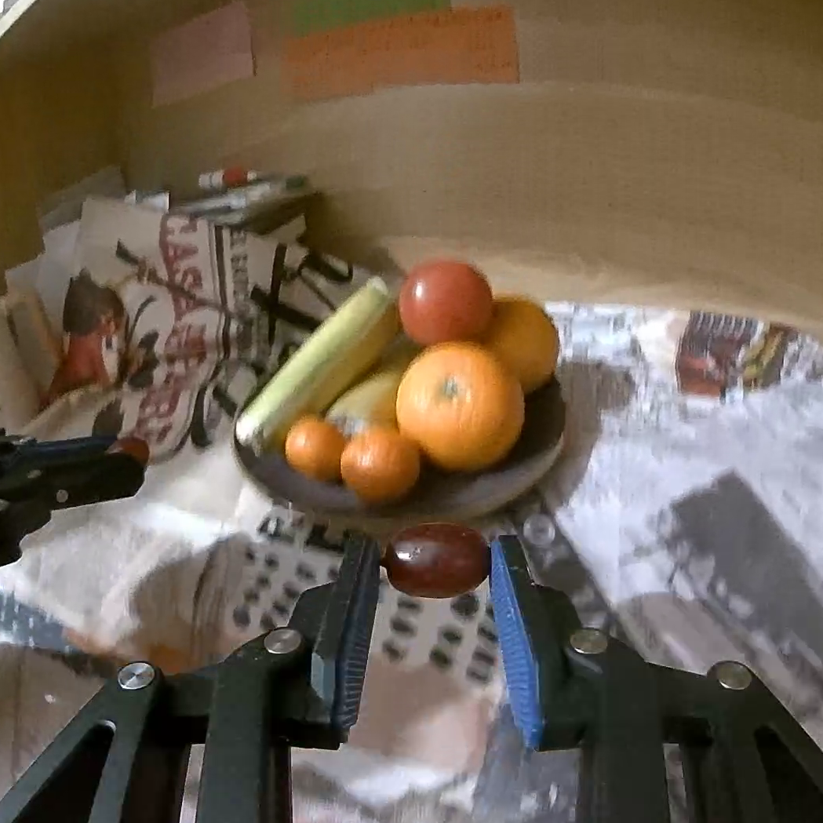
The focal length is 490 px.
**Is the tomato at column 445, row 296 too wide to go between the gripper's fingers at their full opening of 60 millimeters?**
No.

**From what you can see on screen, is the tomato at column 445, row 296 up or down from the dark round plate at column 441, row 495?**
up

